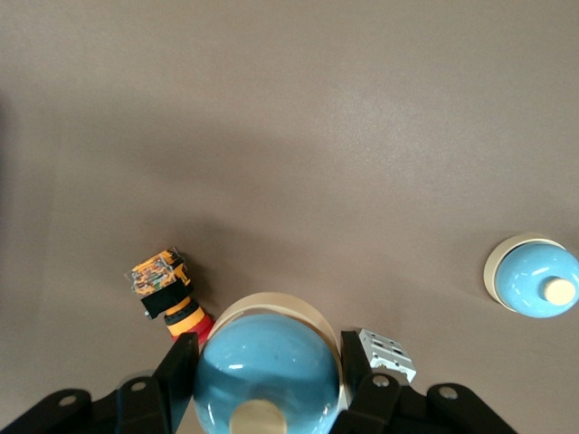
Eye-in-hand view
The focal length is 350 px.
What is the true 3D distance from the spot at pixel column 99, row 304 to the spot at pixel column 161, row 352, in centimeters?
6.7 centimetres

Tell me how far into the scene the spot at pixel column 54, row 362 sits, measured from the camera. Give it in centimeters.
31.0 centimetres

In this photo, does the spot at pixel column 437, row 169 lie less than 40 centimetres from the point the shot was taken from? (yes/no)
yes

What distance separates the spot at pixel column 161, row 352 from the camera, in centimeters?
30.6 centimetres

